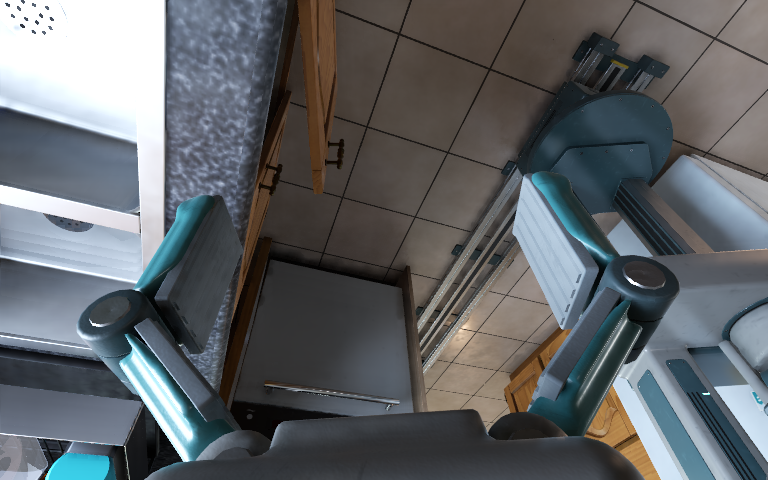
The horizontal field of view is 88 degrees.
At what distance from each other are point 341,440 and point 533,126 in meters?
1.54

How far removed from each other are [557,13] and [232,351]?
1455 mm

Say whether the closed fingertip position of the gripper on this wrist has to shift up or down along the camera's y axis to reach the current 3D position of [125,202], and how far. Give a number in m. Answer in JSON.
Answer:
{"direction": "up", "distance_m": 0.040}

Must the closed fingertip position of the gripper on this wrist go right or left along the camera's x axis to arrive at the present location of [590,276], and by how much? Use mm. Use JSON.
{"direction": "right", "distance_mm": 53}

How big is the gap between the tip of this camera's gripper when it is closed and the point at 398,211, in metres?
1.53

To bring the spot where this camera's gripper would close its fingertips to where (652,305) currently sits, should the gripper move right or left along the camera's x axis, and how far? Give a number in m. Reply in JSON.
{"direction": "right", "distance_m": 0.061}

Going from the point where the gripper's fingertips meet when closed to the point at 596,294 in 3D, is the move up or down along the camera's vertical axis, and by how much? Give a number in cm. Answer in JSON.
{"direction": "down", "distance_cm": 2.3}

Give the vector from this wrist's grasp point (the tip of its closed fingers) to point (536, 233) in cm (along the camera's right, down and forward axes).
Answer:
(4.9, 0.7, -1.6)

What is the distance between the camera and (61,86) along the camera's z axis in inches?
22.23

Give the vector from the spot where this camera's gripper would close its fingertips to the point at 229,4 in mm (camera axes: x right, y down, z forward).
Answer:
(-140, -209, 234)

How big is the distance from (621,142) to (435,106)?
0.59 m

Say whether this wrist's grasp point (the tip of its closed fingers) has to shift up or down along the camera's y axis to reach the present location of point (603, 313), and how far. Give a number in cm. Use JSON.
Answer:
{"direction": "down", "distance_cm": 2.5}

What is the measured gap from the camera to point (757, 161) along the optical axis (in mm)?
1567

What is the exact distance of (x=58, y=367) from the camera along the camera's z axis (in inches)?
28.66

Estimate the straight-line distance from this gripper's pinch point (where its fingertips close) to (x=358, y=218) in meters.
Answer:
1.55

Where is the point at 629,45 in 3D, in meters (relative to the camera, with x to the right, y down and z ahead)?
(0.782, -0.620, 1.269)

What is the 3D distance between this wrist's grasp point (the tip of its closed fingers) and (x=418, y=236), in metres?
1.62

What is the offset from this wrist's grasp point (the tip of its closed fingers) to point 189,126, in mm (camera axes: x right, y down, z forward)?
(-214, -117, 309)

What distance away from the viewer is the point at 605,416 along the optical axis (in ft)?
5.59

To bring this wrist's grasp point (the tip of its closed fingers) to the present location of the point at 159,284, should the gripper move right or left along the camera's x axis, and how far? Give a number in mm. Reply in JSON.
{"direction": "left", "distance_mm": 54}
